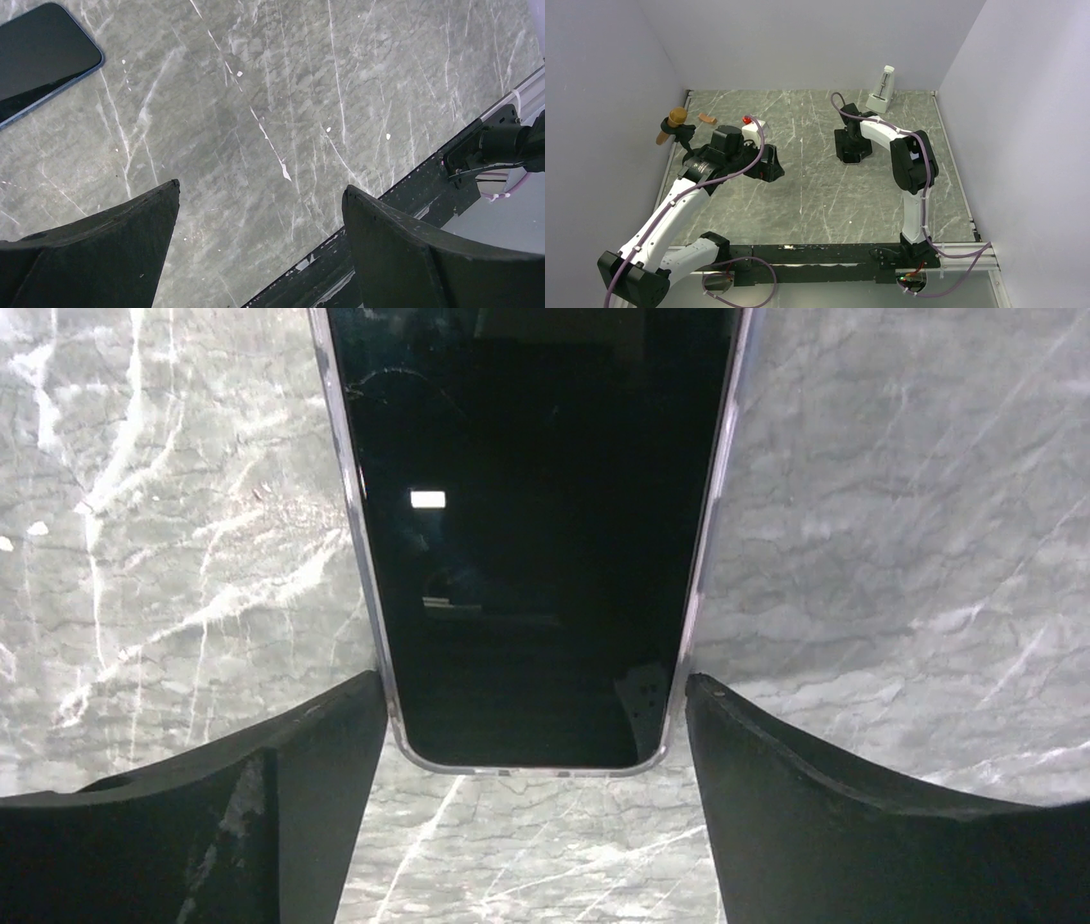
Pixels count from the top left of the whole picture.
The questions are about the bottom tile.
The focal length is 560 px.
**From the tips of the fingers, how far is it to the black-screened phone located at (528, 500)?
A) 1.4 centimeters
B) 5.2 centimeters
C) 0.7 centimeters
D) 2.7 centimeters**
B

